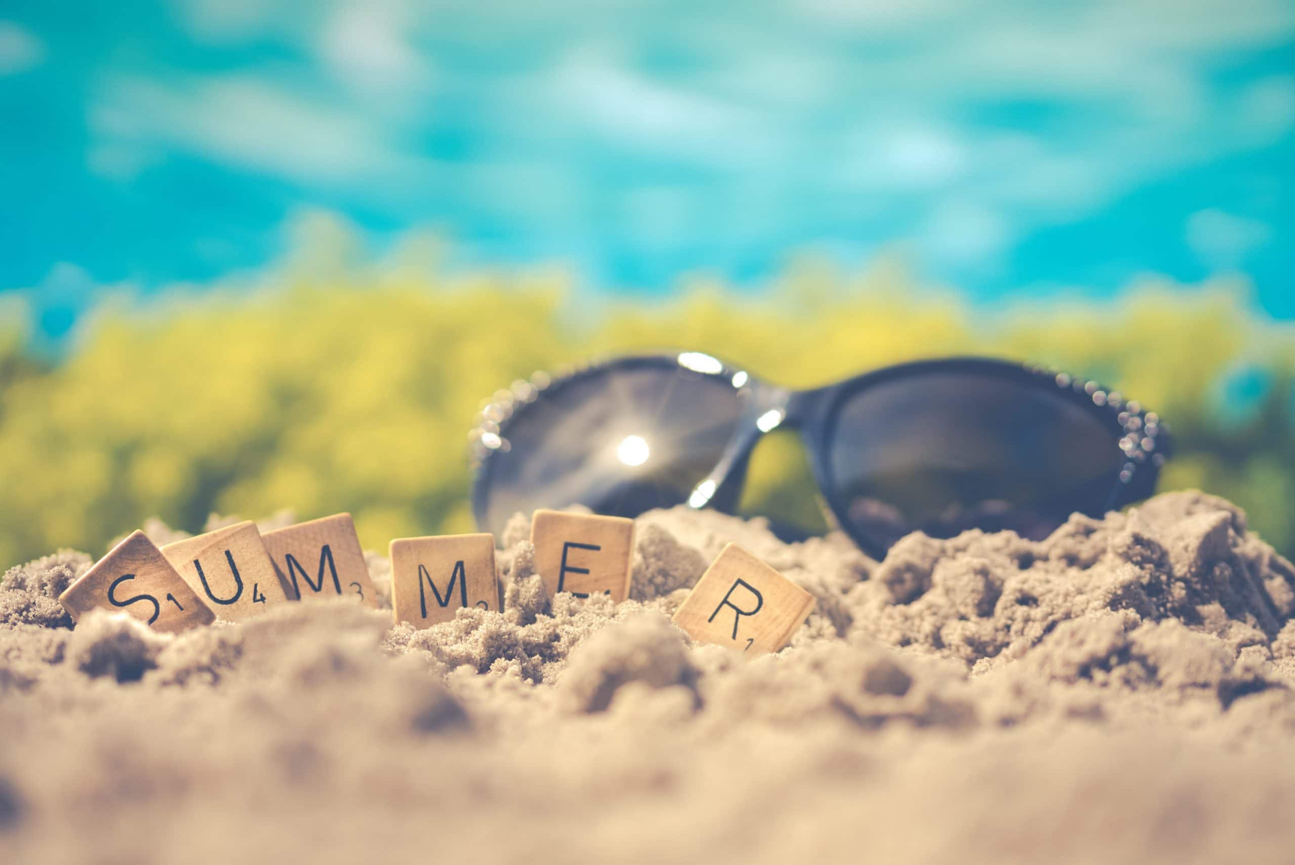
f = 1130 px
Q: will need to grip the letter e tile near x=583, y=553, how wide is it
I need it in metres.
A: 0.017 m
Q: Sanity check: how long is the sunglasses really, in metres?
A: 0.166 m
Q: Which of the sunglasses and the wooden scrabble tile near x=137, y=588 is at the front, depth-wise?
A: The wooden scrabble tile
